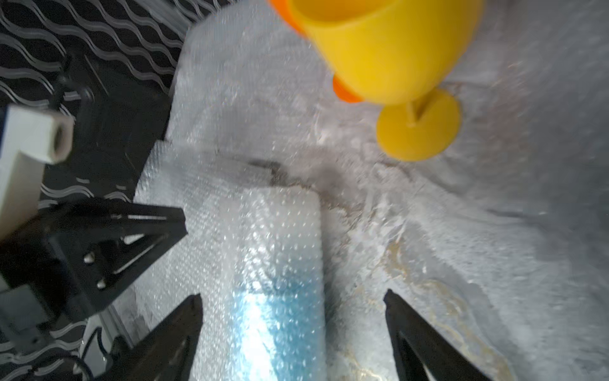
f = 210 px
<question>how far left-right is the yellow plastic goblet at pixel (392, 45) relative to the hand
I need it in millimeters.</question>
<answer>41 millimeters to the right</answer>
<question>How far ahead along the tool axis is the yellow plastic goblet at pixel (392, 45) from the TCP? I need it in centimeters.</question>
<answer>4.9 centimeters</answer>
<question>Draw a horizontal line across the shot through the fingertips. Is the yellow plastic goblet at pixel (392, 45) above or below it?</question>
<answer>above</answer>
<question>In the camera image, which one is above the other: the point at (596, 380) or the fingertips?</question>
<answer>the fingertips</answer>
